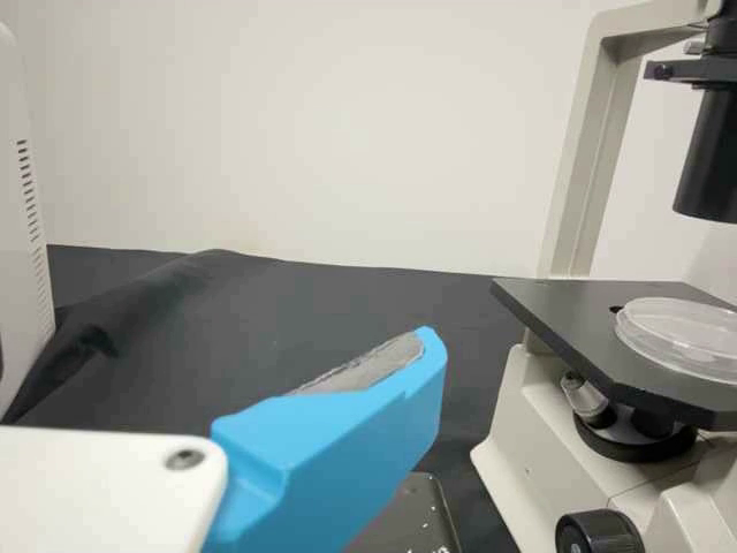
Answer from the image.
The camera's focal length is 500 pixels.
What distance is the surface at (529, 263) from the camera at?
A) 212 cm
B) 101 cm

B

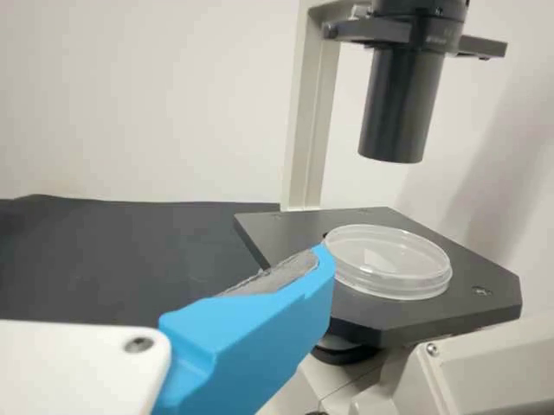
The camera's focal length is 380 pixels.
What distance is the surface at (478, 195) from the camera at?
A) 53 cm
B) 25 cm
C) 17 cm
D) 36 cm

A

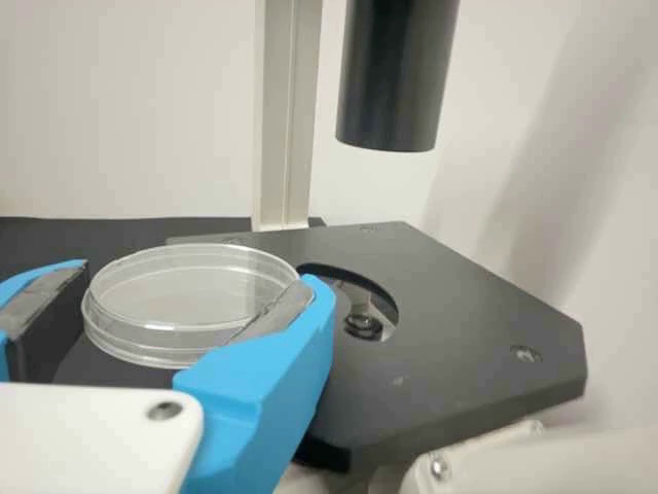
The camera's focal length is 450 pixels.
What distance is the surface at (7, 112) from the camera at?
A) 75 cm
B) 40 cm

A

